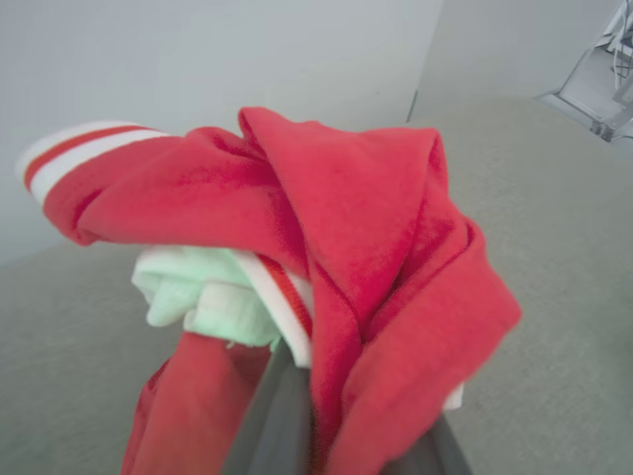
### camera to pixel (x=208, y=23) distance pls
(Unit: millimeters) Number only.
305

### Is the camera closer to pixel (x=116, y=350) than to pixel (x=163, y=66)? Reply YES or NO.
YES

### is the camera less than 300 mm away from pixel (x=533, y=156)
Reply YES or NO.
NO

